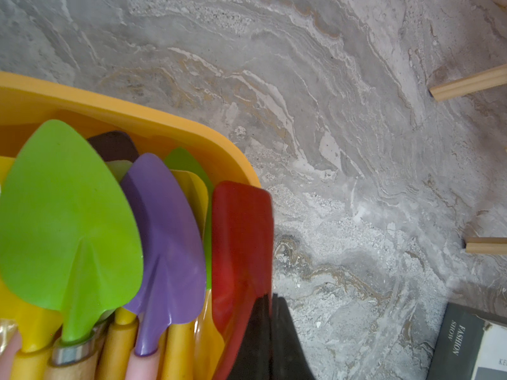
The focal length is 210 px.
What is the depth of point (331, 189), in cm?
21.1
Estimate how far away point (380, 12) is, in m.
0.21
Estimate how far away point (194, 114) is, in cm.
17.0
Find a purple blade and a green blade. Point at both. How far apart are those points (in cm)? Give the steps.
Purple blade: at (166, 302), depth ≈ 11.5 cm
Green blade: at (67, 238), depth ≈ 9.8 cm
Offset in the image plane ≈ 5.2 cm
Depth offset = 11.5 − 9.8 = 1.7 cm
Distance = √(offset in the image plane² + depth offset²) = √(5.2² + 1.7²) = 5.5 cm
